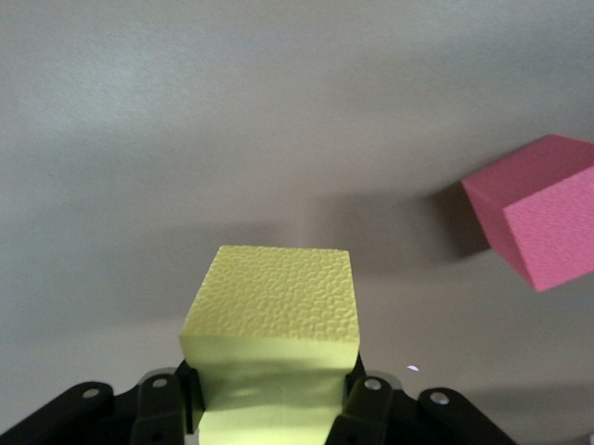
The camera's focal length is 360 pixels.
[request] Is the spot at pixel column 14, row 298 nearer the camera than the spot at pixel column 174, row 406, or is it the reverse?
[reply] Between the spot at pixel column 14, row 298 and the spot at pixel column 174, row 406, the lens is nearest to the spot at pixel column 174, row 406.
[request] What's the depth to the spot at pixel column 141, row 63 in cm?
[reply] Looking through the camera, the spot at pixel column 141, row 63 is about 22.0 cm away.
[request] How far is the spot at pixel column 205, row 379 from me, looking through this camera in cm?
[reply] The spot at pixel column 205, row 379 is at a depth of 12.2 cm.
